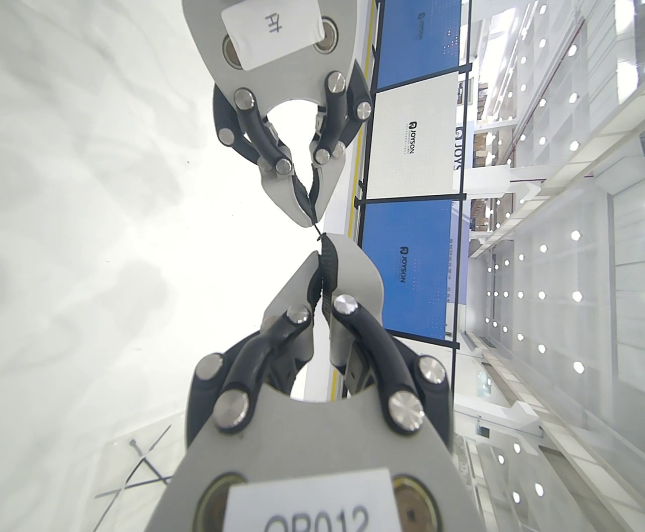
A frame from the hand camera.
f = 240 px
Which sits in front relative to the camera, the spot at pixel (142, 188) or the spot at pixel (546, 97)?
spot at pixel (142, 188)
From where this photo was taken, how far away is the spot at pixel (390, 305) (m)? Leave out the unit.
2.36
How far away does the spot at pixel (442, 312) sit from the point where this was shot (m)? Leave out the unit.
2.12
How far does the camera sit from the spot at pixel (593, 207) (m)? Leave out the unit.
4.33
